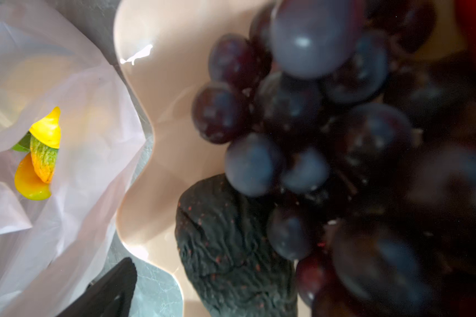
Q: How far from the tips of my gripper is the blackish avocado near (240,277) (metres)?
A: 0.022 meters
